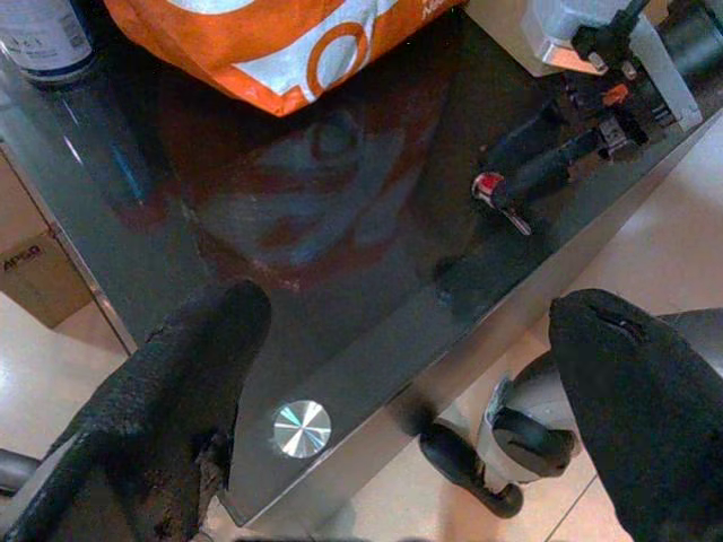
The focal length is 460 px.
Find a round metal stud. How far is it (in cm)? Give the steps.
Location: (302, 427)
Endpoints: (301, 400), (301, 459)
Size in pixels = 459 − 400 = 59 px
Real size ≈ 2.8 cm
Depth = focal length × real size / size in pixels = 460 × 2.8 / 59 = 21.8 cm
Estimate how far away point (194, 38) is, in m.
0.279
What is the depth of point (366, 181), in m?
0.321
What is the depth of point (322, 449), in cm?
22.6
